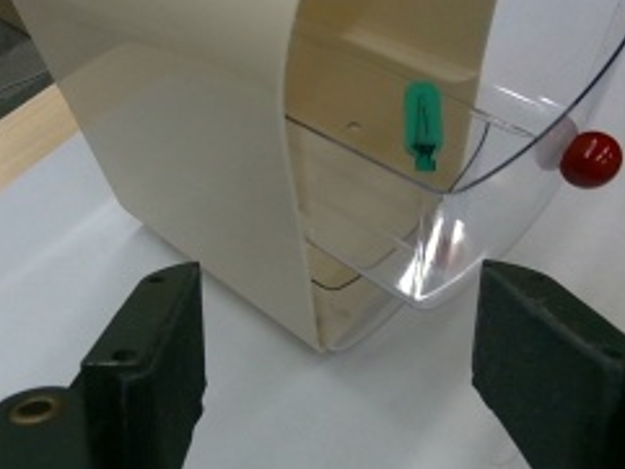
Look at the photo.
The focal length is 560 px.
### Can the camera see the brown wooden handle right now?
no

